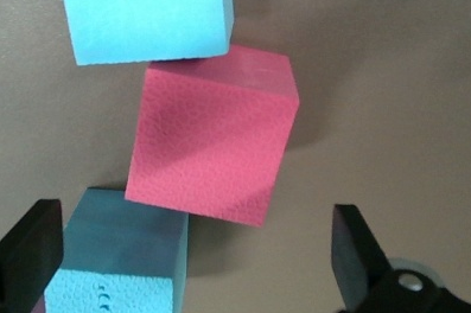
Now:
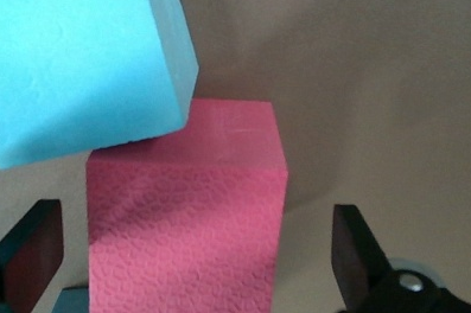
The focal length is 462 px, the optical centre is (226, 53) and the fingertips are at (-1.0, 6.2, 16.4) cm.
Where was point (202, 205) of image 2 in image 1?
[230, 117]
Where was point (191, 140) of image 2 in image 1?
[226, 69]
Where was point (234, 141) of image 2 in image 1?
[258, 76]
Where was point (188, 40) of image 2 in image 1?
out of view
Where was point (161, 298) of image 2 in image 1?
[184, 187]
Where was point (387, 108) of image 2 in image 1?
[382, 76]
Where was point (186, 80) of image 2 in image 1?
[229, 20]
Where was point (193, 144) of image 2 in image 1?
[228, 71]
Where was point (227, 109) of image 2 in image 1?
[253, 55]
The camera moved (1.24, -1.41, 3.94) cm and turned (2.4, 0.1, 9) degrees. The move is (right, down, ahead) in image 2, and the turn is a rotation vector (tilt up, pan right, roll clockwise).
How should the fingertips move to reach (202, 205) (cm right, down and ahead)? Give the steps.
Match in image 1: (230, 117)
Lens distortion: small
With the camera's turn undone = (230, 117) rotated by (-2.4, -0.1, -9) degrees = (241, 135)
Parallax in y = 135 - 205 = -70 px
Pixels from centre = 135 - 53 = 82 px
Depth = (focal length * move down - pixels from centre * move ahead) / parallax = (462 * (-1.41) - 82 * 3.94) / (-70) = (-651.42 - 323.08) / (-70) = -974.5 / (-70) = 13.9 cm
Right of the camera = (x - centre x) * depth / focal length = (202 - 226) * 13.9 / 462 = -0.7 cm
Down from the camera = (y - centre y) * depth / focal length = (205 - 53) * 13.9 / 462 = 4.6 cm
Offset = (right, down, depth) - fingertips = (-0.7, 4.6, 13.9) - (-1.0, 6.2, 16.4) = (0.3, -1.6, -2.5) cm
Is that point where the fingertips would close? no
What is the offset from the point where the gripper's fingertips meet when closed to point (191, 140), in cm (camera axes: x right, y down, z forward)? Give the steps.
Match in image 1: (226, 69)
Lens distortion: small
With the camera's turn undone = (226, 69) rotated by (-2.4, -0.1, -9) degrees = (229, 88)
Parallax in y = 88 - 140 = -52 px
Pixels from centre = 88 - 53 = 35 px
Depth = (focal length * move down - pixels from centre * move ahead) / parallax = (462 * (-1.41) - 35 * 3.94) / (-52) = (-651.42 - 137.9) / (-52) = -789.32 / (-52) = 15.2 cm
Right of the camera = (x - centre x) * depth / focal length = (191 - 226) * 15.2 / 462 = -1.2 cm
Down from the camera = (y - centre y) * depth / focal length = (140 - 53) * 15.2 / 462 = 2.9 cm
Offset = (right, down, depth) - fingertips = (-1.2, 2.9, 15.2) - (-1.0, 6.2, 16.4) = (-0.2, -3.3, -1.2) cm
Is that point where the fingertips would close? no
